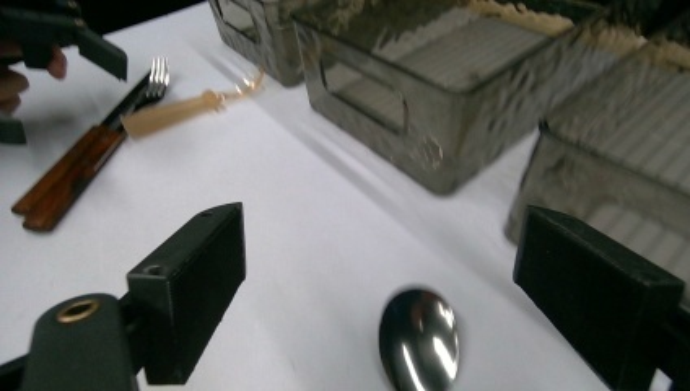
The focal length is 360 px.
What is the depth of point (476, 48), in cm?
34.2
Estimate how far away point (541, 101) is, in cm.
23.3
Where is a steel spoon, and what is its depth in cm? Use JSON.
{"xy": [419, 338], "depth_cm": 15.6}
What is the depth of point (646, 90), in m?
0.277
